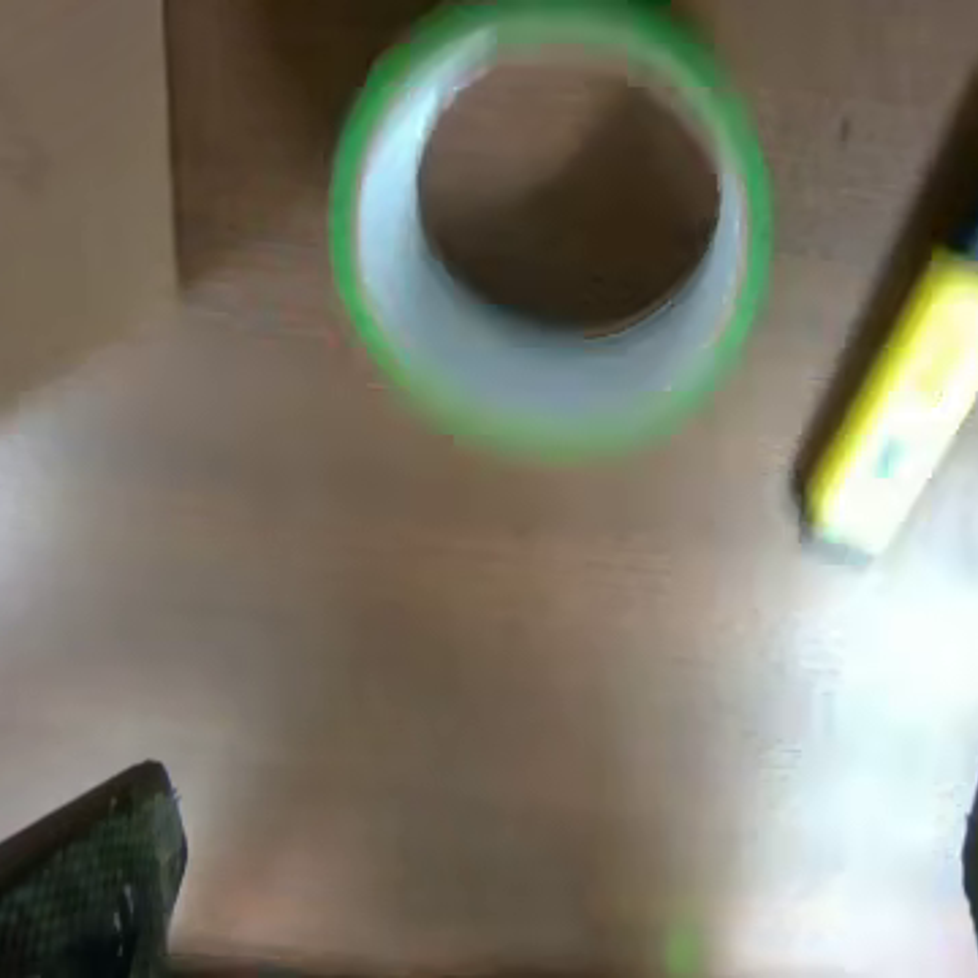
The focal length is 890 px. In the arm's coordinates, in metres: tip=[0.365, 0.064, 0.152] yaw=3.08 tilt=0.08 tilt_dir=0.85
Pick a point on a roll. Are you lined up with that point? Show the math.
Roll: at (544, 395)
Where the gripper would land: (609, 335)
Offset right in the image ~ -0.016 m
Offset up in the image ~ -0.008 m
Image right, in the arm's axes = (cos(yaw), sin(yaw)) = (cos(3.08), sin(3.08)) = (-0.998, 0.062)
Image up, in the arm's axes = (-sin(yaw), cos(yaw)) = (-0.062, -0.998)
Move = offset right * image right + offset up * image up = -0.016 * (-0.998, 0.062) + (-0.008) * (-0.062, -0.998) = (0.016, 0.007) m
New position = tip + move = (0.365, 0.064) + (0.016, 0.007) = (0.381, 0.071) m
Distance to move = sqrt(0.016**2 + 0.007**2) = 0.017 m
Lined up (within 0.02 m)? 0.017 < 0.02, so yes
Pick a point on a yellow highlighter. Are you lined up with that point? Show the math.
Yellow highlighter: at (960, 321)
Where the gripper would land: (609, 335)
Offset right in the image ~ 0.086 m
Offset up in the image ~ 0.009 m
Image right, in the arm's axes = (cos(yaw), sin(yaw)) = (cos(3.08), sin(3.08)) = (-0.998, 0.062)
Image up, in the arm's axes = (-sin(yaw), cos(yaw)) = (-0.062, -0.998)
Move = offset right * image right + offset up * image up = 0.086 * (-0.998, 0.062) + 0.009 * (-0.062, -0.998) = (-0.086, -0.004) m
New position = tip + move = (0.365, 0.064) + (-0.086, -0.004) = (0.279, 0.060) m
Distance to move = sqrt((-0.086)**2 + (-0.004)**2) = 0.086 m
Lined up (within 0.02 m)? 0.086 >= 0.02, so no
